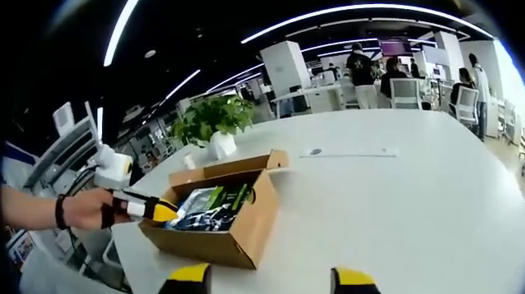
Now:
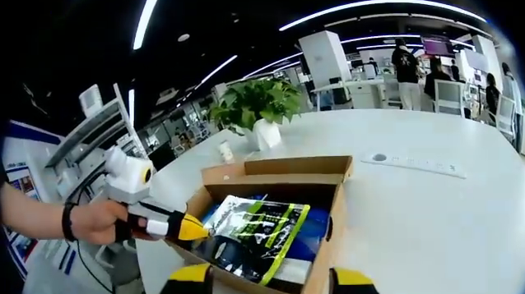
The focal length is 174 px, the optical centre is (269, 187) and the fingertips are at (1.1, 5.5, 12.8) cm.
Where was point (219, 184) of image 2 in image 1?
[183, 185]
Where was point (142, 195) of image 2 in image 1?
[125, 184]
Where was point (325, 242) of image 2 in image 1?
[248, 204]
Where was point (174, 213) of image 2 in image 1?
[150, 199]
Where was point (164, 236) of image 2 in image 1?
[141, 218]
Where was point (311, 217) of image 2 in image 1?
[246, 195]
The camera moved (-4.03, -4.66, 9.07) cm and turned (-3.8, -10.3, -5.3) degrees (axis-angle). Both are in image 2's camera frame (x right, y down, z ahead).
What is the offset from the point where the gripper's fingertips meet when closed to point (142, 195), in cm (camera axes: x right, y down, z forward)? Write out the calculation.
Same point in image 1: (125, 184)
Lens distortion: too large to triangulate
Depth ≈ 21.9 cm
Right of the camera ≈ -19.9 cm
Down from the camera ≈ 1.2 cm
From the fingertips = (right, down, depth) - fingertips = (-19.9, 1.2, 21.9) - (1.1, 5.5, 12.8) = (-21.0, -4.3, 9.1) cm
Would closing now pinch that exact spot? no
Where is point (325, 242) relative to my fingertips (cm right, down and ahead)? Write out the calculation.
Same point in image 1: (248, 204)
Lens distortion: too large to triangulate
Depth ≈ 15.4 cm
Right of the camera ≈ 5.3 cm
Down from the camera ≈ 5.3 cm
From the fingertips = (right, down, depth) - fingertips = (5.3, 5.3, 15.4) - (1.1, 5.5, 12.8) = (4.2, -0.2, 2.6) cm
Would closing now pinch that exact spot? no
